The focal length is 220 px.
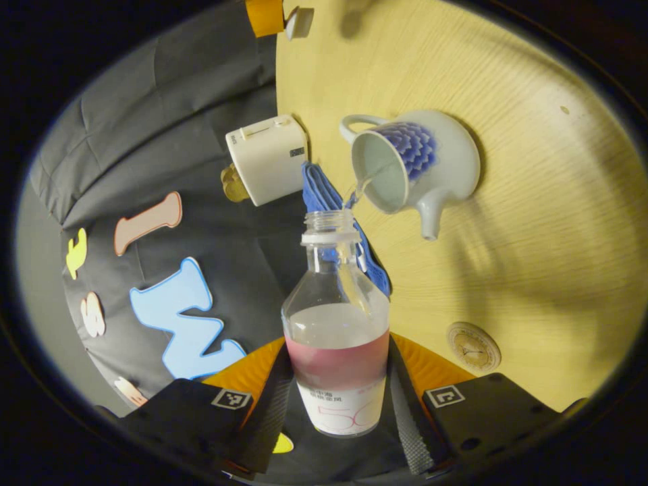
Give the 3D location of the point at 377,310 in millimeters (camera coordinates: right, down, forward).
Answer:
(28, 40, 105)

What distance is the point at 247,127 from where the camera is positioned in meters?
0.42

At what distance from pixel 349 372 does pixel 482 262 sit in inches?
6.60

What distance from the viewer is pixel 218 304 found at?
0.51 m

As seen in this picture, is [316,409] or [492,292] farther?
[492,292]

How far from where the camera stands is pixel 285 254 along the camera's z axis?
0.57 meters

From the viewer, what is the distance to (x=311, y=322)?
100 millimetres

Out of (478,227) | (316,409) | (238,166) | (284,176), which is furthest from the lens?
(284,176)

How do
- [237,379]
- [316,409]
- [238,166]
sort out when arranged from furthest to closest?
[238,166] > [316,409] > [237,379]

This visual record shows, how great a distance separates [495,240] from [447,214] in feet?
0.20

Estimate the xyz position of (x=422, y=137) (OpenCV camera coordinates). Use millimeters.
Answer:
(62, -78, 113)

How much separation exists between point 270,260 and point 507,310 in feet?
1.74

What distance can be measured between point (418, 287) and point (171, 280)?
64.4 cm

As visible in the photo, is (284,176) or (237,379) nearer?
(237,379)

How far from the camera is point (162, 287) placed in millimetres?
511

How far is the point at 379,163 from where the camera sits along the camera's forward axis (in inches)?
5.99

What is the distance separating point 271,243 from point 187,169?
1.538ft

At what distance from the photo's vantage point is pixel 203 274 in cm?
53.7

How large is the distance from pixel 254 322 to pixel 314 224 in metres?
0.49

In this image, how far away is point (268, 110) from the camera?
1.747 feet

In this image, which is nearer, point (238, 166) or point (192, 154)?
point (238, 166)

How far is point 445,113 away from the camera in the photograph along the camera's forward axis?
12.8 centimetres

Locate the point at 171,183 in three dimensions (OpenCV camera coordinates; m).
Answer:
(-0.566, -0.248, 0.625)
